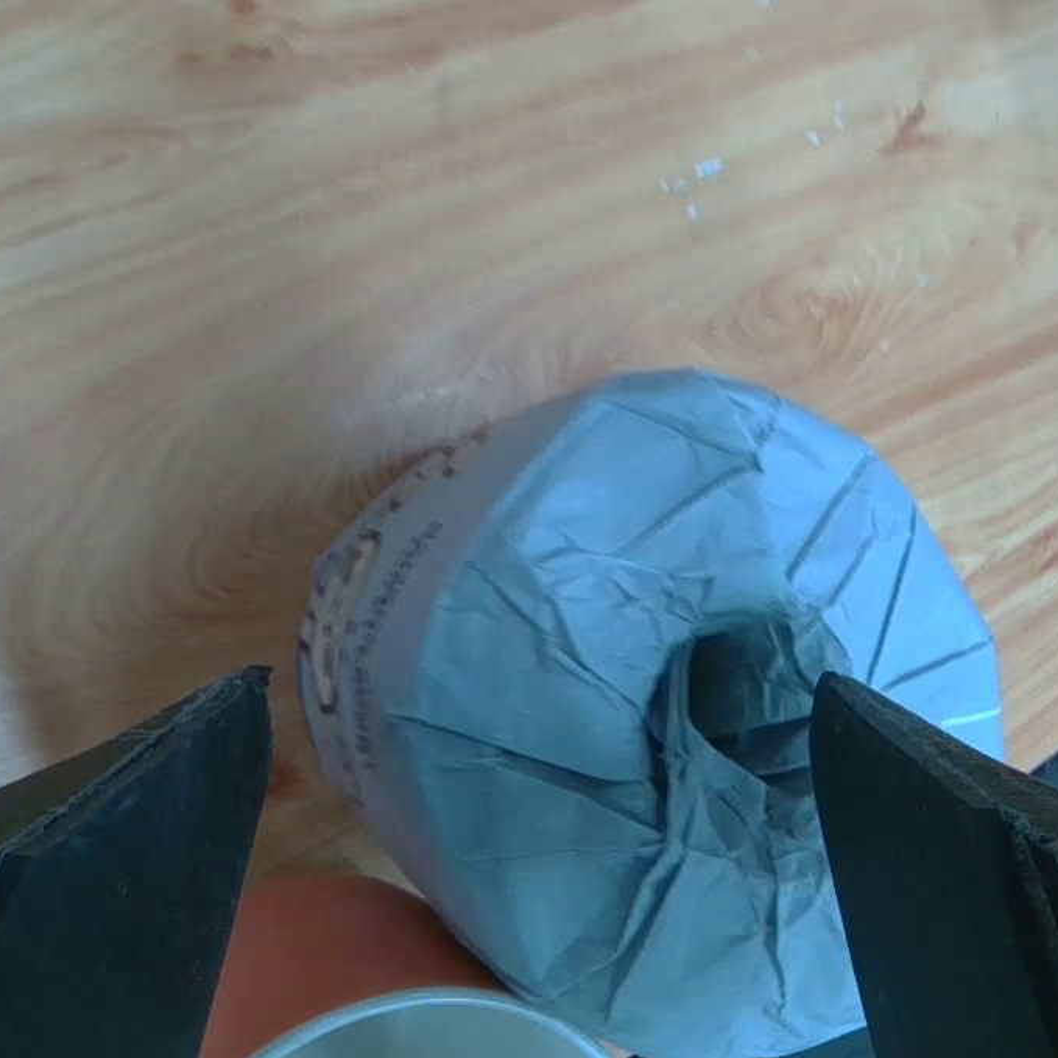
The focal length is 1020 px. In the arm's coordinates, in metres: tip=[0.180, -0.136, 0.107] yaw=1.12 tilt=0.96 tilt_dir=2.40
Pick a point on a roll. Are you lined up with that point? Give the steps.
Roll: pixel (602, 586)
Where the gripper would land if it went straight down: (539, 699)
Error right in the image ≈ 0.004 m
Error up in the image ≈ 0.016 m
Image right, in the arm's axes = (cos(yaw), sin(yaw)) = (cos(1.12), sin(1.12)) = (0.436, 0.900)
Image up, in the arm's axes = (-sin(yaw), cos(yaw)) = (-0.900, 0.436)
Move = error right · image right + error up · image up = 0.004 · (0.436, 0.900) + 0.016 · (-0.900, 0.436) = (-0.013, 0.011) m
New position = tip + move = (0.180, -0.136) + (-0.013, 0.011) = (0.167, -0.125) m
Length of the move = √((-0.013)² + 0.011²) = 0.017 m
Lined up (within 0.02 m)? 0.017 < 0.02, so yes
